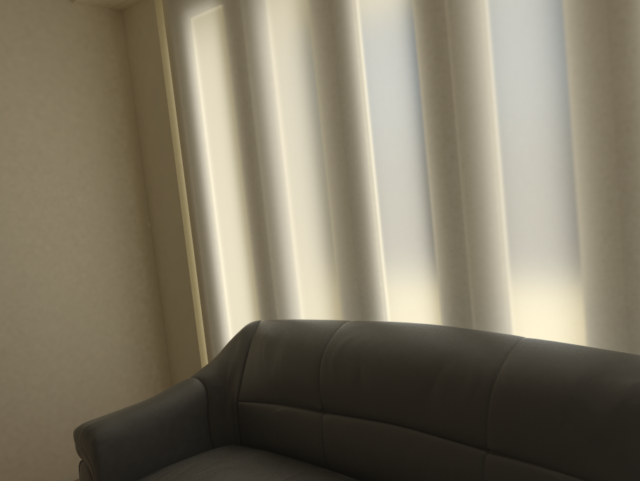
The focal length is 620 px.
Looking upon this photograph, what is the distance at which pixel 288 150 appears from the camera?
9.41 ft

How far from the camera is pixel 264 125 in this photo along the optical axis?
2.95 m

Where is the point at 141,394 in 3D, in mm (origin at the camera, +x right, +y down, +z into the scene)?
(-1065, 916, 3739)

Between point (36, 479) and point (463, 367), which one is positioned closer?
point (463, 367)

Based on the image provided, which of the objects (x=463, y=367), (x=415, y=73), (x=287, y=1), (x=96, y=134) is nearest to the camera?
(x=463, y=367)

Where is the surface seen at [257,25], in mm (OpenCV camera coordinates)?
(-291, -994, 2892)

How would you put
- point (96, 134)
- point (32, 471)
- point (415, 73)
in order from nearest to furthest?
point (415, 73)
point (32, 471)
point (96, 134)

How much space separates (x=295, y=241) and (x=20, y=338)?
1555 millimetres

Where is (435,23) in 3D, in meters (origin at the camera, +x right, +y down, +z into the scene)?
(0.42, -0.79, 2.26)

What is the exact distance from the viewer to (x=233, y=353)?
281cm

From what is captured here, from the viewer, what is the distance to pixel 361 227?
104 inches

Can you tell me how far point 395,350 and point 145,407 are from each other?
1093mm

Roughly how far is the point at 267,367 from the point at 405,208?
0.85m

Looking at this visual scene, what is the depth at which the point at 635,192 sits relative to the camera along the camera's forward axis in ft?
6.15

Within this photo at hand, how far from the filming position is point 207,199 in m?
3.33

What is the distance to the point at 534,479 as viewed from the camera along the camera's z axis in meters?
1.75

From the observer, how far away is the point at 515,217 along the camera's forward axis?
2150mm

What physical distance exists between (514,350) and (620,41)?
0.98m

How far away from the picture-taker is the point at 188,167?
3416 mm

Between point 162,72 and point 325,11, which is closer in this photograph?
point 325,11

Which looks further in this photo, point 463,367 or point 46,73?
point 46,73

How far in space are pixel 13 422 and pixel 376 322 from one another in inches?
81.4

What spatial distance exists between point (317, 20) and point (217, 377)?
1599 mm
